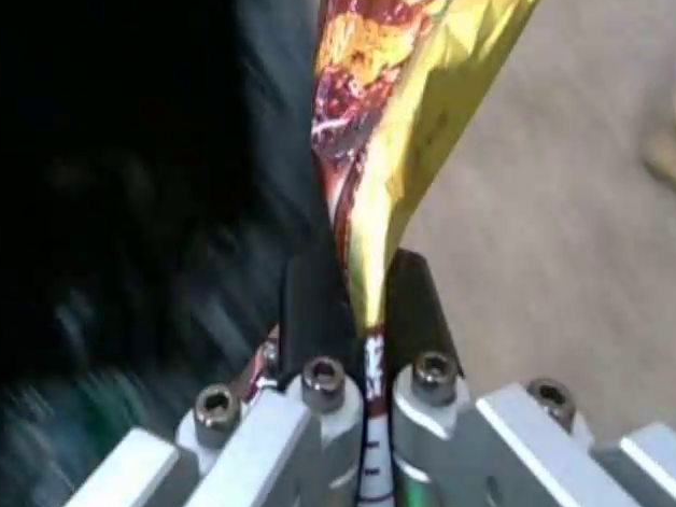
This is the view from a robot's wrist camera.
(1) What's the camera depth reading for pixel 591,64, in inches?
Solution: 23.9 inches.
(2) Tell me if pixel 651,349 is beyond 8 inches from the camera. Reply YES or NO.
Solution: YES.
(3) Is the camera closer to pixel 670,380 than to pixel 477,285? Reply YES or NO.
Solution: YES.
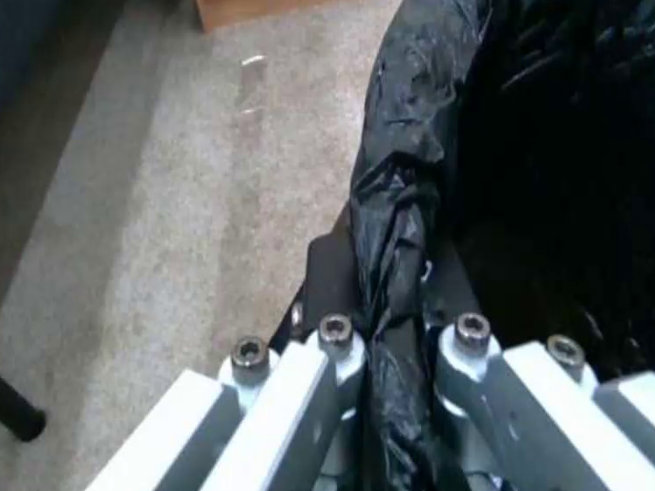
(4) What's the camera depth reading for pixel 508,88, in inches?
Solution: 6.4 inches.
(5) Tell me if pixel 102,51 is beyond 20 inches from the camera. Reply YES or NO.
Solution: YES.
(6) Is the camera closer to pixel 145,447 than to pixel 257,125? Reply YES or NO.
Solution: YES.
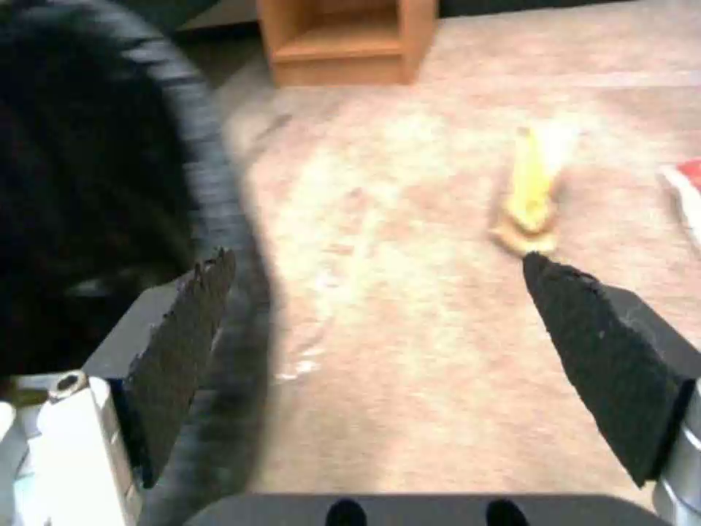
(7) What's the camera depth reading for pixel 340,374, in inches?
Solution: 16.9 inches.
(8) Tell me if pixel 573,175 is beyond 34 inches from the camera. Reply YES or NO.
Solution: NO.
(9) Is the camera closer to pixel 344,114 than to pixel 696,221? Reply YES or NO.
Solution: NO.
